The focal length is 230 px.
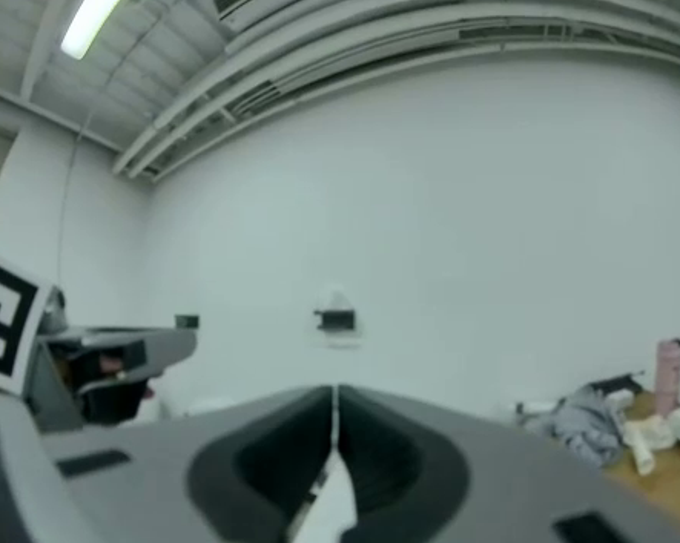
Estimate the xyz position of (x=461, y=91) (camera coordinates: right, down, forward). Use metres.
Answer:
(0.699, -1.033, 1.042)

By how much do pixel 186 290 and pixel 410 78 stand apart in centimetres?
217.1

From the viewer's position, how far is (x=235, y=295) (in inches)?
54.14

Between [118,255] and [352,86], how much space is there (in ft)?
8.749

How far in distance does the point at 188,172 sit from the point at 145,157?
493 mm

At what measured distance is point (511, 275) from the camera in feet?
2.762

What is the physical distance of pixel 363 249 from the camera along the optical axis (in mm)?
1111

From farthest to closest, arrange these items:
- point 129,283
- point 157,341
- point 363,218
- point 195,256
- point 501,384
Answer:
point 129,283 → point 195,256 → point 363,218 → point 501,384 → point 157,341

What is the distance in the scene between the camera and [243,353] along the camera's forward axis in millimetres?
1282

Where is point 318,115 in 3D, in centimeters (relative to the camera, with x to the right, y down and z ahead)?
(-14.0, -105.2, 138.3)

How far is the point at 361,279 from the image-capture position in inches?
42.78

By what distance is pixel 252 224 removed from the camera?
1.418 metres

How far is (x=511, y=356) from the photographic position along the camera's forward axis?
78.9 centimetres

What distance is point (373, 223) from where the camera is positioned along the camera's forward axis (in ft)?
3.646

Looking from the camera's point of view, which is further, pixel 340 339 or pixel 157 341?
pixel 340 339

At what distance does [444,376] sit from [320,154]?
135.8cm

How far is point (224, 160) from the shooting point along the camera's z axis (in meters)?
1.694

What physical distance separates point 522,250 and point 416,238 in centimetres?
46.9

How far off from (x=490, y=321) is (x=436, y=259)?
0.345m

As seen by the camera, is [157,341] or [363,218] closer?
[157,341]

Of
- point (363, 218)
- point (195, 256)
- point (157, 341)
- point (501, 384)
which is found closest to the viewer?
point (157, 341)

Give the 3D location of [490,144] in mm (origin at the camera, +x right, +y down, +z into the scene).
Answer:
(746, -627, 949)

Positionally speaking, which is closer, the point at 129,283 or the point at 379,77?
the point at 379,77
